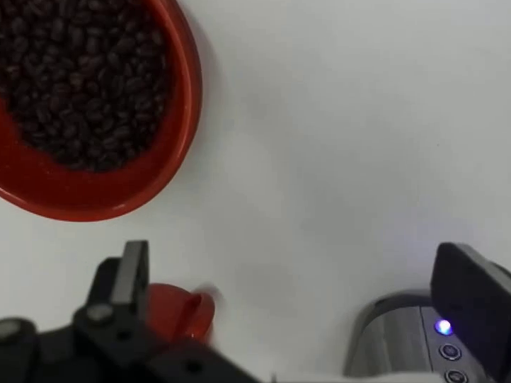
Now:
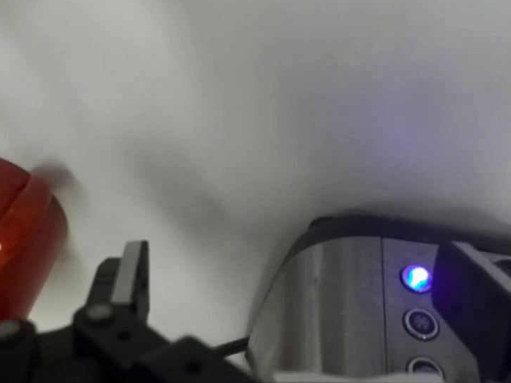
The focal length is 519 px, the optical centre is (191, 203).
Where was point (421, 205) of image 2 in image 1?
hidden
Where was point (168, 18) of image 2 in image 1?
[279, 200]
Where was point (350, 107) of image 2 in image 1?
[386, 236]
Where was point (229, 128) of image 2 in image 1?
[317, 253]
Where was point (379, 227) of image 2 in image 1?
[415, 302]
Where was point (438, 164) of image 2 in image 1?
hidden
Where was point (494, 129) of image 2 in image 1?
[469, 240]
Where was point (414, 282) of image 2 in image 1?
[442, 329]
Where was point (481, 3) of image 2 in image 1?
[442, 180]
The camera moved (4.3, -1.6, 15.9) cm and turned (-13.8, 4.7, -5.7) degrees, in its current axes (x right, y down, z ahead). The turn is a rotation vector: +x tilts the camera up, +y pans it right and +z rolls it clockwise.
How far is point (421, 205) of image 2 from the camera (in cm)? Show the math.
Match in image 1: hidden, so can't triangulate
Depth by eye ≈ 21.3 cm
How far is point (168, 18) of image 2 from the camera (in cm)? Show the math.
Match in image 1: (279, 200)
Lens distortion: small
With the camera's turn undone = (279, 200) rotated by (13.8, -4.7, 5.7) degrees = (244, 80)
Disparity in x = 244 - 168 = 76 px
Pixels from centre = 244 - 191 = 53 px
Depth = (focal length × move right - pixels from centre × move ahead) / disparity = (519 × 4.3 - 53 × 15.9) / 76 = (2231.7 - 842.7) / 76 = 1389 / 76 = 18.3 cm
